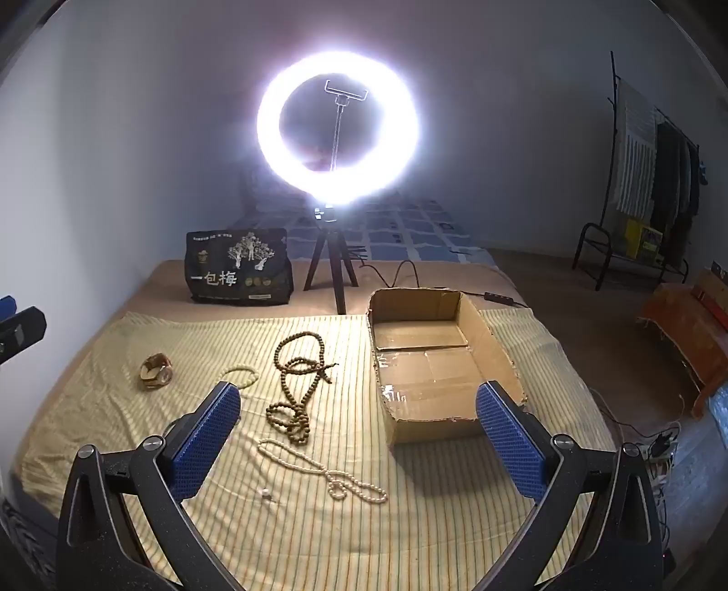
distance camera the surface at (245, 453)
Give it in meters. Digits only. 0.266
What's the distance to the surface at (204, 155) from the camera position (meters)? Digits only. 0.891
From the camera, how far is the surface at (535, 238) (meters)? Digits only. 1.742
In three-dimensional space, how far apart are the surface at (204, 155) and the surface at (577, 389) (meters)? Digits only. 1.334
I want to know how far the surface at (535, 238) is from the surface at (245, 453). Give it in meters. Digits only. 2.161
